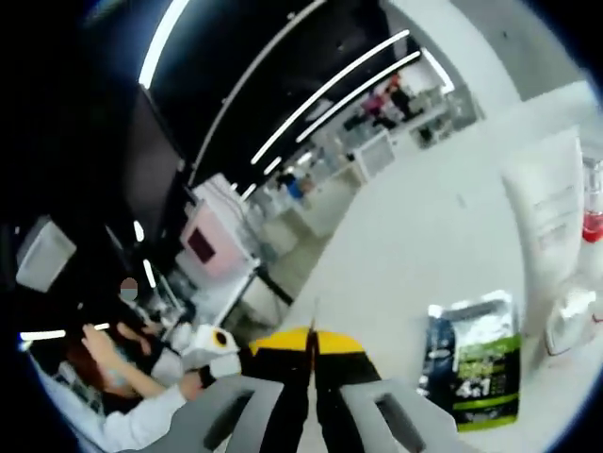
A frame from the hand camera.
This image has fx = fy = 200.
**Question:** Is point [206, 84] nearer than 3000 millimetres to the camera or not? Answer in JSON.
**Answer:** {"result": true}

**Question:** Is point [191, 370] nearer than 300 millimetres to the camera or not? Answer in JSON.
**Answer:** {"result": true}

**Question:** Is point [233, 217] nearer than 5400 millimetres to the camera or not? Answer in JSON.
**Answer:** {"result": true}

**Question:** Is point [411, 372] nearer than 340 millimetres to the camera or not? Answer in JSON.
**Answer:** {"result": true}

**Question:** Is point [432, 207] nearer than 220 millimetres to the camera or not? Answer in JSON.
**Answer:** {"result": false}

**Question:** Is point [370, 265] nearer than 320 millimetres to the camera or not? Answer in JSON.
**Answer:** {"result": false}

